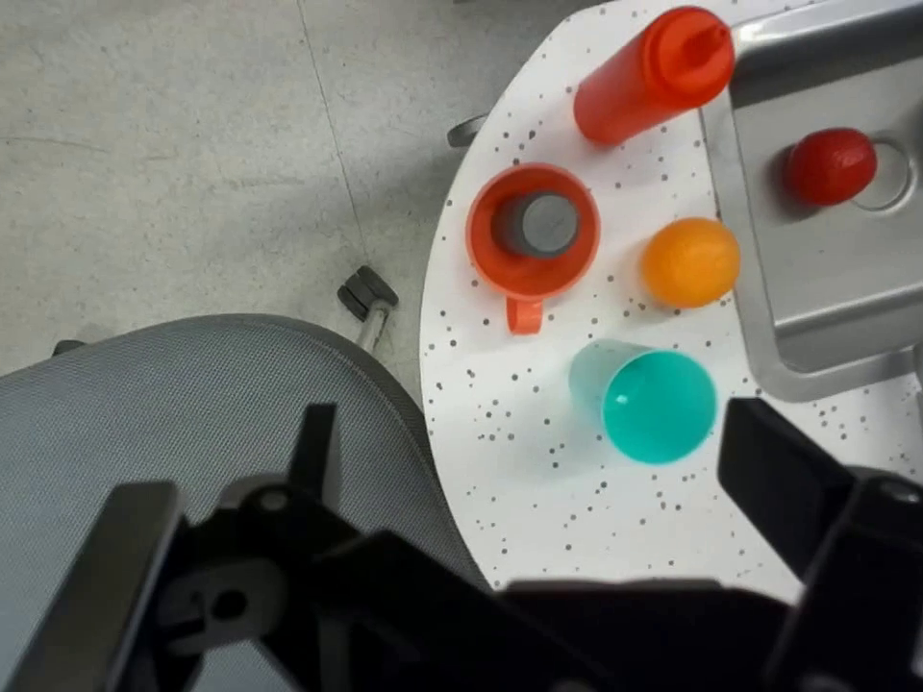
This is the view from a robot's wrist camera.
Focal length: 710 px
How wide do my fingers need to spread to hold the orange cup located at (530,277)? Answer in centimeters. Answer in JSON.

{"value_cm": 5.8}

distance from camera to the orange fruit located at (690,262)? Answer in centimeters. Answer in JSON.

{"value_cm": 31.2}

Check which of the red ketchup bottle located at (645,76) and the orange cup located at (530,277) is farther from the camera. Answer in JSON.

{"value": "orange cup"}

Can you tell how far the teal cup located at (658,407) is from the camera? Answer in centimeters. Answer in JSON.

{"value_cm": 29.4}

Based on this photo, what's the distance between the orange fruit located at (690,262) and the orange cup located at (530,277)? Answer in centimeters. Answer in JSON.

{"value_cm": 7.2}

